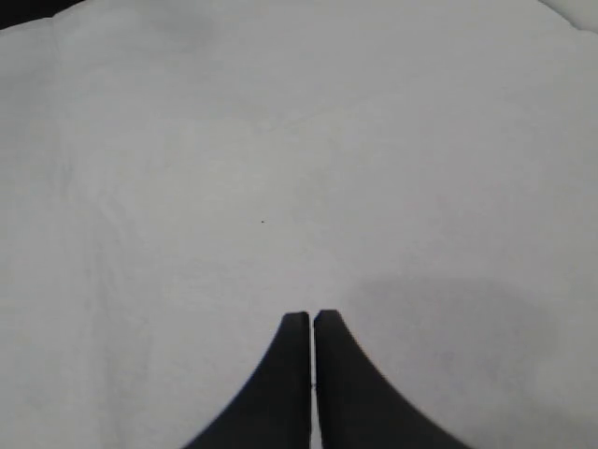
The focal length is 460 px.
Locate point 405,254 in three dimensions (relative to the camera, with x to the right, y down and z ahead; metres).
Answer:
(0.049, 0.024, 0.225)

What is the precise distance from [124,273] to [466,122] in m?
0.21

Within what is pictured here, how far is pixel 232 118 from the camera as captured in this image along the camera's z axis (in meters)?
0.30

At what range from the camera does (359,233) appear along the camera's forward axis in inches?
9.24

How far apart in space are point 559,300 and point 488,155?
92 mm

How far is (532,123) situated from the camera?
278 millimetres

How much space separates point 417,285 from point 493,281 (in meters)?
0.04

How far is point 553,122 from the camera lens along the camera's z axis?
27.8 centimetres

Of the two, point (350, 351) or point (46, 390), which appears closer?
point (350, 351)

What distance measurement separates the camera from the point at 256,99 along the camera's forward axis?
12.22 inches

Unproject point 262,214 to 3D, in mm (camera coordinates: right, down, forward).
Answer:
(-23, 5, 246)

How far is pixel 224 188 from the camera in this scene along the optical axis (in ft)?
0.85

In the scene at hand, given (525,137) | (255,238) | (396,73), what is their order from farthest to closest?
(396,73) > (525,137) > (255,238)

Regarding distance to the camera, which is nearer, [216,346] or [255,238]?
[216,346]

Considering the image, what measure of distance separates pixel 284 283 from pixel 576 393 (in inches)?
4.98

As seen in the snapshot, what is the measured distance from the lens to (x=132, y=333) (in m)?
0.21

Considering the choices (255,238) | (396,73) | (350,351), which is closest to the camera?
(350,351)

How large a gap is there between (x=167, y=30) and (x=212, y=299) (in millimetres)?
255

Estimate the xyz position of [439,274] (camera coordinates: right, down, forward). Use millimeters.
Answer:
(63, 33, 217)

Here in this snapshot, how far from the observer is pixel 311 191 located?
0.26 m

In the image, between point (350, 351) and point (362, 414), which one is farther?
point (350, 351)

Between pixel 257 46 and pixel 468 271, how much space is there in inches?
9.16

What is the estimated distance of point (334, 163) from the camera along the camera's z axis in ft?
0.88
